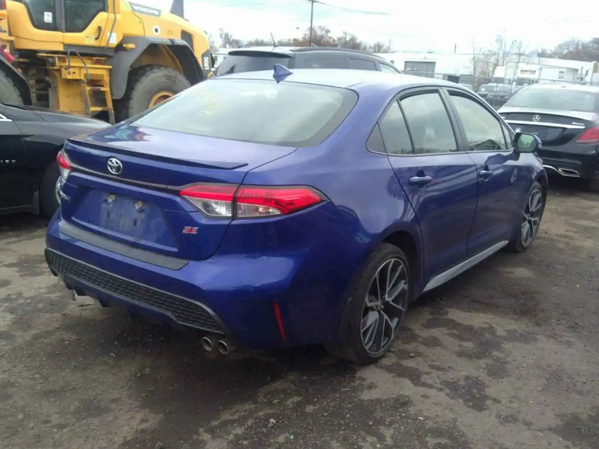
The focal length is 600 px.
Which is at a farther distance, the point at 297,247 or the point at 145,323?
the point at 145,323

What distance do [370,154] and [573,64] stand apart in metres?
73.5

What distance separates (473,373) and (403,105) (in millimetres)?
1642

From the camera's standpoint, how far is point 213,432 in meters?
2.78

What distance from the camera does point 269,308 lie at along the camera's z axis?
277 centimetres

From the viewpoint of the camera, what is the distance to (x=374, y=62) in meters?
9.89

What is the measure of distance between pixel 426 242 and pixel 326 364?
956mm

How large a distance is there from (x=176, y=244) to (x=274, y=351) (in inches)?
43.2

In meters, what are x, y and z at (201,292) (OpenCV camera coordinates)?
(-0.44, 0.31, 2.70)

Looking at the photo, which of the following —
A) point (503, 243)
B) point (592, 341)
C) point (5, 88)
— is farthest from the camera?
point (5, 88)

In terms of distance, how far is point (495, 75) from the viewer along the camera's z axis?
198ft

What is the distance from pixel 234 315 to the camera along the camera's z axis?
2723 mm

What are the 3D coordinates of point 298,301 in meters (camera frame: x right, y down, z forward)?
(0.00, 0.37, 2.84)

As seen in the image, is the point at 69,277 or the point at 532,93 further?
the point at 532,93

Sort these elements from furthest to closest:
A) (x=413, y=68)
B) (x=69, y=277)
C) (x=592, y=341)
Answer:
(x=413, y=68) → (x=592, y=341) → (x=69, y=277)

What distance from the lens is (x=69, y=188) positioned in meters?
3.26

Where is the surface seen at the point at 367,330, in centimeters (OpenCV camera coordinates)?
(38, 59, 334)

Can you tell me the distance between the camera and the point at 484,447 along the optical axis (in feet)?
9.09

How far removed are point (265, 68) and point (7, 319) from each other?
5.34m

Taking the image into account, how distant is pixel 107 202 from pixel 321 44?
179 feet

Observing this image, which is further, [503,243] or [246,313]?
[503,243]

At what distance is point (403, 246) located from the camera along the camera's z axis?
357 cm

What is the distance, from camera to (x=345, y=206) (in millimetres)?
2980
